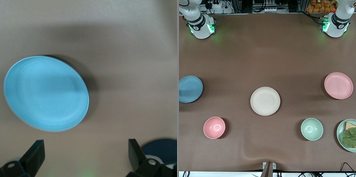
Distance from the fingertips to the blue plate at 45,93: 23.0 centimeters.
